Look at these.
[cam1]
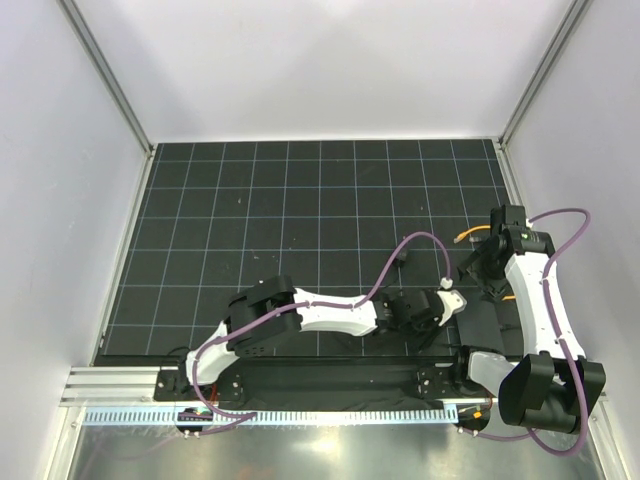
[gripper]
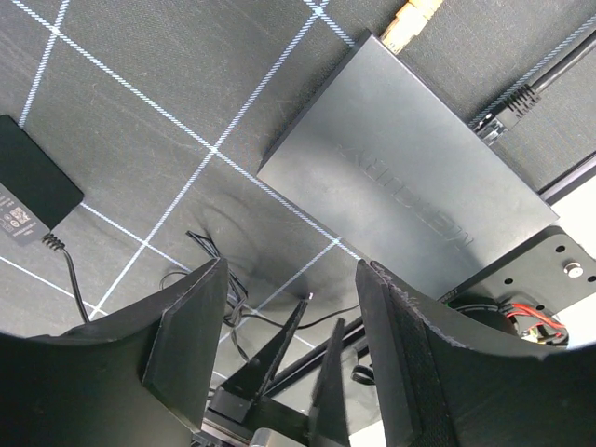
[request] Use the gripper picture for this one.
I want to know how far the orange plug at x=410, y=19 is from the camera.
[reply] 6.9 inches
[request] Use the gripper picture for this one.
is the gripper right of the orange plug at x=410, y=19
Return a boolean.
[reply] false
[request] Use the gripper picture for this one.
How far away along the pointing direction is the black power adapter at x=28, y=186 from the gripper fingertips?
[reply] 3.2 inches
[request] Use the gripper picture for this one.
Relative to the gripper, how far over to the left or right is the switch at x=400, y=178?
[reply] 2.4 inches right
